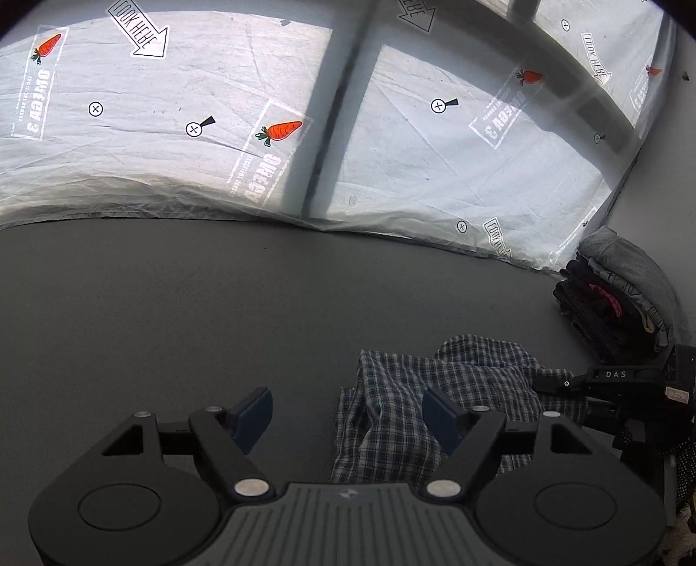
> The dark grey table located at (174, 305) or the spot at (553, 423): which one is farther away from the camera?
the dark grey table located at (174, 305)
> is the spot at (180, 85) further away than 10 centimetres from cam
yes
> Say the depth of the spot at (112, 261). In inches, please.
14 inches
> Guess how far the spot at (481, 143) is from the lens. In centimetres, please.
52 centimetres
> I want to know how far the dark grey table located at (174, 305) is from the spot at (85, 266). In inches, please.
7 inches
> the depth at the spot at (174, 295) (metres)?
0.35 metres
